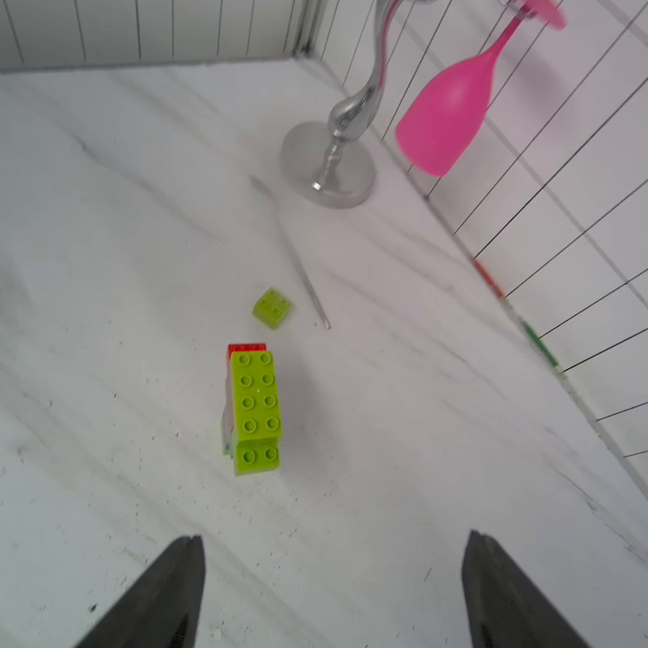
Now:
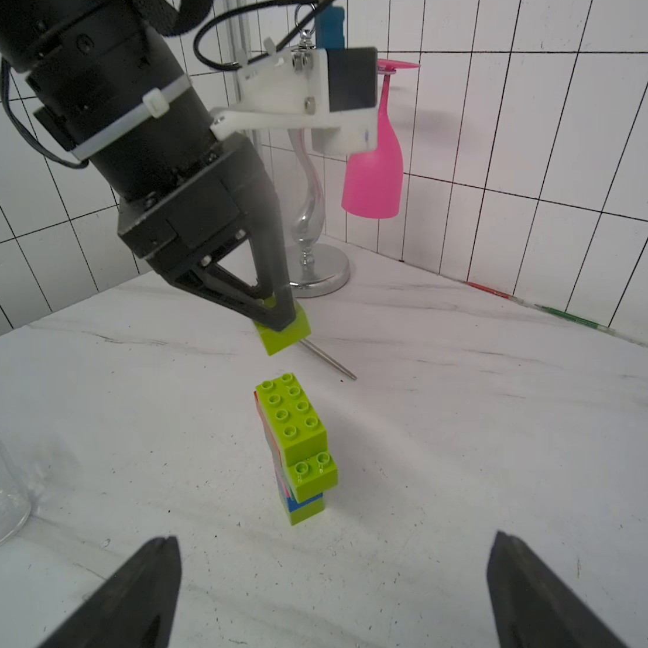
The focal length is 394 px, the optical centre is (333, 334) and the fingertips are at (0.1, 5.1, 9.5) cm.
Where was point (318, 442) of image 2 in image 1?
[271, 445]
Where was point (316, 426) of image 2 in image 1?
[274, 428]
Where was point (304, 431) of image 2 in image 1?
[262, 429]
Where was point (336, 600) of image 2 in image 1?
[239, 533]
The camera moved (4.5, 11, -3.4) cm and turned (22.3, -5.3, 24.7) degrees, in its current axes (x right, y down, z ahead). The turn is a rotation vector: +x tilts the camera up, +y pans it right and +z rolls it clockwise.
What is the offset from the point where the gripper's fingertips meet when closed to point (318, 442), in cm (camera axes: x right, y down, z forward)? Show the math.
Match in image 1: (271, 445)
Lens distortion: small
With the camera's turn undone = (271, 445) rotated by (-22.3, 5.3, -24.7) degrees = (399, 649)
Shift in y = 649 − 442 = 207 px
Pixels from centre = 649 − 334 = 315 px
Depth = (focal length × move down − pixels from centre × move ahead) ÷ shift = (394 × 11 − 315 × (-3.4)) ÷ 207 = (4334 − (-1071)) ÷ 207 = 5405 ÷ 207 = 26.1 cm
Right of the camera ≈ -1.0 cm
Down from the camera ≈ 6.7 cm
From the fingertips = (right, down, depth) − fingertips = (-1.0, 6.7, 26.1) − (0.1, 5.1, 9.5) = (-1.1, 1.6, 16.6) cm
If I closed now, would that point be between the fingertips? no
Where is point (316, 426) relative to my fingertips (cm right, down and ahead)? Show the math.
Match in image 1: (274, 428)
Lens distortion: small
With the camera's turn undone = (274, 428) rotated by (-22.3, 5.3, -24.7) degrees = (393, 624)
Shift in y = 624 − 426 = 198 px
Pixels from centre = 624 − 334 = 290 px
Depth = (focal length × move down − pixels from centre × move ahead) ÷ shift = (394 × 11 − 290 × (-3.4)) ÷ 198 = (4334 − (-986)) ÷ 198 = 5320 ÷ 198 = 26.9 cm
Right of the camera ≈ -1.1 cm
Down from the camera ≈ 5.9 cm
From the fingertips = (right, down, depth) − fingertips = (-1.1, 5.9, 26.9) − (0.1, 5.1, 9.5) = (-1.2, 0.8, 17.4) cm
If I closed now, would that point be between the fingertips? no
